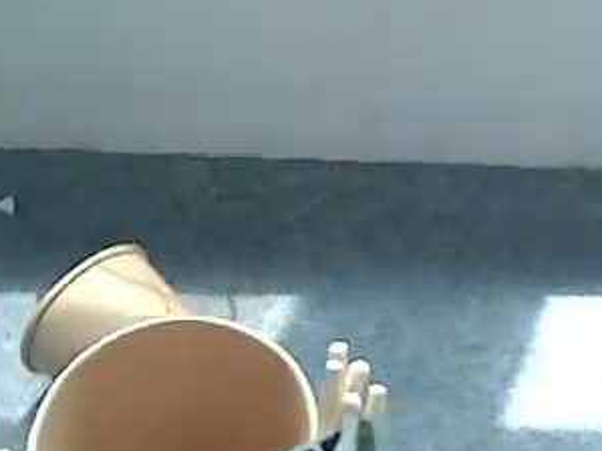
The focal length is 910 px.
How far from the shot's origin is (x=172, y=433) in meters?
0.39

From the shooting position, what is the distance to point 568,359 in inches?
18.91

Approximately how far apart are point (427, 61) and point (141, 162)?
7.48 inches

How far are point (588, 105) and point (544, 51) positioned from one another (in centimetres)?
5.3

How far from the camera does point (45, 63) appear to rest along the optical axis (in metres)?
0.52

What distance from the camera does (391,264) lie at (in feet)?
1.73

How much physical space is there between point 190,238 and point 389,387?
0.15 metres

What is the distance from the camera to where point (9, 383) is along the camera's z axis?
48.6 centimetres

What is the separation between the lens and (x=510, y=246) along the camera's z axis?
0.54 m

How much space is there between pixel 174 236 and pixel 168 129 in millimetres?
62

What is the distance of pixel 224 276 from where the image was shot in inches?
20.75

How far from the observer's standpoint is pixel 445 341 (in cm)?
49.2

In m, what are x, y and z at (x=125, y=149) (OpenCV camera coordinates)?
(-0.102, -0.044, 0.565)

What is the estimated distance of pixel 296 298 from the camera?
0.52m

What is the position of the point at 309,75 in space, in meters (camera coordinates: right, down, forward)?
(0.005, -0.083, 0.518)

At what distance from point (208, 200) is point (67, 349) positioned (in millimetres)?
163

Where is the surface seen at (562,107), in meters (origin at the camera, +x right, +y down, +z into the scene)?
(0.155, -0.071, 0.531)

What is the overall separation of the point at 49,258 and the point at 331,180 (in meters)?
0.17
